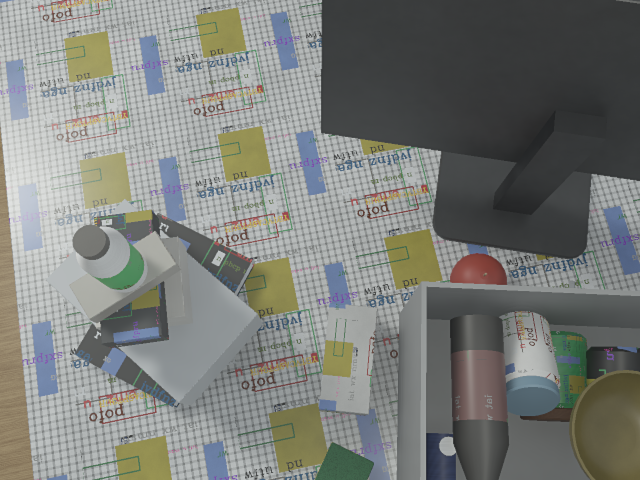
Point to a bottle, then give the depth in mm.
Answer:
[109,258], 649 mm

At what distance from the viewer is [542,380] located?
0.777 metres

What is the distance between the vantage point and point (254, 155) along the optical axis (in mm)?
1036

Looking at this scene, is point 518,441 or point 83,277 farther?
point 518,441

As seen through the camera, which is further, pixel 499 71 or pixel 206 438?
pixel 206 438

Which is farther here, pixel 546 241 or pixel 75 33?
pixel 75 33

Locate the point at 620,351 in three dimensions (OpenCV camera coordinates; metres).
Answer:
(0.354, 0.132, 0.826)

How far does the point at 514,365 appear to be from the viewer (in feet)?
2.606

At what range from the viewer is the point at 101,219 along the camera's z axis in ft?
2.593

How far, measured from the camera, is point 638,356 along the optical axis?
2.710 ft

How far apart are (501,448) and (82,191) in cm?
67.3

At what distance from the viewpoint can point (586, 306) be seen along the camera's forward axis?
829 millimetres

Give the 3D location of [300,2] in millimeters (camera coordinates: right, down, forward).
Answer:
(-31, -375, 1105)

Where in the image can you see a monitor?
(493,106)

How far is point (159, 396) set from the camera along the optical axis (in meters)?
0.914

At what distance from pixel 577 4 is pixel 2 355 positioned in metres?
1.654

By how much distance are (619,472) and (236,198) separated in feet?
1.987

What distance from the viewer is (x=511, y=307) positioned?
0.857 m

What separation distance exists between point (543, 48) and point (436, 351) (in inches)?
17.92
